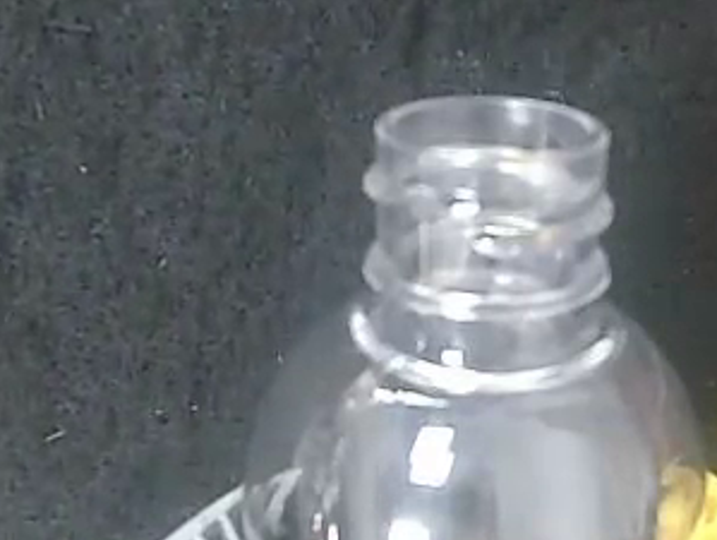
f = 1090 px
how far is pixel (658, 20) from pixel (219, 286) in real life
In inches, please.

3.1

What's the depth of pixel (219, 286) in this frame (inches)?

6.9

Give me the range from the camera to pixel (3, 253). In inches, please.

7.1

